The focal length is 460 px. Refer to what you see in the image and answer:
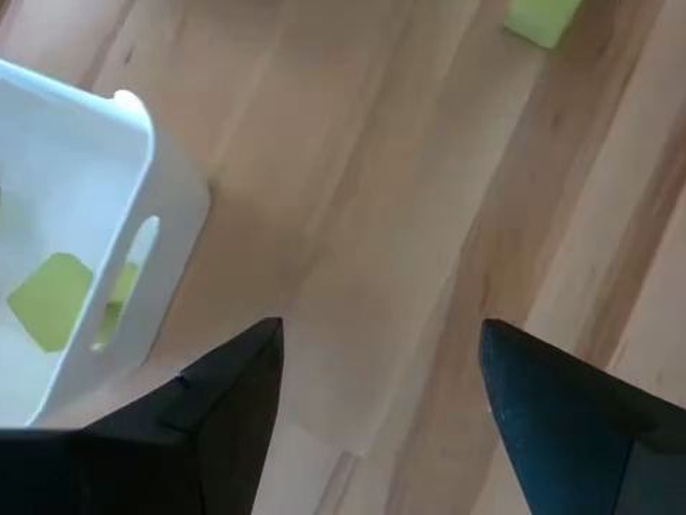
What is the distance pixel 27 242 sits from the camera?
248 mm

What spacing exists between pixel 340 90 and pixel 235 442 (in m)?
0.210

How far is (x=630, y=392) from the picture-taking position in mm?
71

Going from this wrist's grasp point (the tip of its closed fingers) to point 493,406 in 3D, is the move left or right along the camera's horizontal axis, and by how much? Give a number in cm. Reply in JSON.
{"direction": "right", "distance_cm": 2.1}

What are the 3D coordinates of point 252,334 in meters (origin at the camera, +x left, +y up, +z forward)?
(0.018, -0.015, 0.094)

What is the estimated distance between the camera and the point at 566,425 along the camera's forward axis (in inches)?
2.91

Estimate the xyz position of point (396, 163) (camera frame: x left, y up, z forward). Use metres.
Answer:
(-0.027, 0.048, 0.238)

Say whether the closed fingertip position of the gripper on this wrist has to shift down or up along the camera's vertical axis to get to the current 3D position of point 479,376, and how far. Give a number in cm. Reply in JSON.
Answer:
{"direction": "down", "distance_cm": 3.8}

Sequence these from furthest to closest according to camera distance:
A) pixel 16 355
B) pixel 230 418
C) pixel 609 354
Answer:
1. pixel 16 355
2. pixel 609 354
3. pixel 230 418

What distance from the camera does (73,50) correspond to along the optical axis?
0.858 ft

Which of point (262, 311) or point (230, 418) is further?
point (262, 311)

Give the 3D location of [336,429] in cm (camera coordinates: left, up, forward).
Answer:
(0.3, -8.5, 22.8)

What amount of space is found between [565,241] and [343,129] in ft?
0.410

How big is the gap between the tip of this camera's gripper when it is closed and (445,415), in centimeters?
13.3

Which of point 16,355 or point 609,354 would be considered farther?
point 16,355

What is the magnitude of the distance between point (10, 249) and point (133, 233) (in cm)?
12.7

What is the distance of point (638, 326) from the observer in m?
0.220

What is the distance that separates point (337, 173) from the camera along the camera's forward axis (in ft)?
0.787

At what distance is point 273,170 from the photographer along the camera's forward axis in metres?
0.243

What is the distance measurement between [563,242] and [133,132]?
0.231m

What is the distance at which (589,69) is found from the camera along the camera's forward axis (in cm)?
23.4

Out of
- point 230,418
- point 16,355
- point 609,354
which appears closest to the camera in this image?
point 230,418

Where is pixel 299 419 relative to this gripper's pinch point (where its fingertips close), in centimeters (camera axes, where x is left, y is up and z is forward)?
(3.3, -6.1, 12.0)

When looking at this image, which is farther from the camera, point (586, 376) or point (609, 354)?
point (609, 354)

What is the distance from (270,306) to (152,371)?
0.071 m

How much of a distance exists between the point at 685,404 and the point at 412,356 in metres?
0.130

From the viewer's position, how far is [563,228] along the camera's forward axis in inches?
8.95
